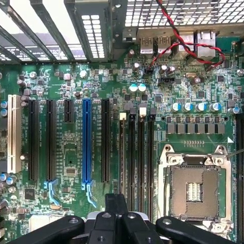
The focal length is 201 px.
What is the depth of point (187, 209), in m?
0.215
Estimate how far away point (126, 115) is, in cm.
22.1
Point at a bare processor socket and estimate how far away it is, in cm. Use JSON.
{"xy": [193, 191], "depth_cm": 21.5}
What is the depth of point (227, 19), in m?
0.173
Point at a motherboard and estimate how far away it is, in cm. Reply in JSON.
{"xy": [190, 86], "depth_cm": 21.8}
